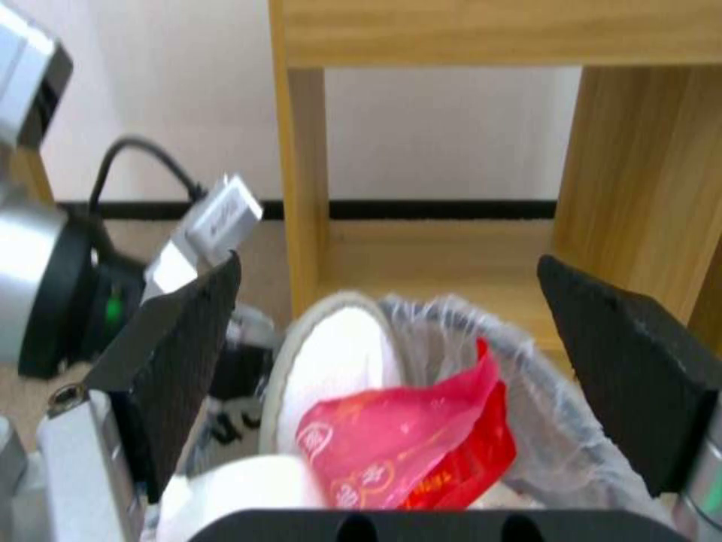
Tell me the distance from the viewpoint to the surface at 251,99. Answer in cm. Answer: 102
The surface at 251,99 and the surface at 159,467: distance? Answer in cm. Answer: 105
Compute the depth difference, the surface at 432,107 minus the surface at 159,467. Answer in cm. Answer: 94
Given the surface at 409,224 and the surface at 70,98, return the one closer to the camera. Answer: surface at 409,224
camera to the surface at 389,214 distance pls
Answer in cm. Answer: 113
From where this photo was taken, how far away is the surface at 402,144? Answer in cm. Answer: 106
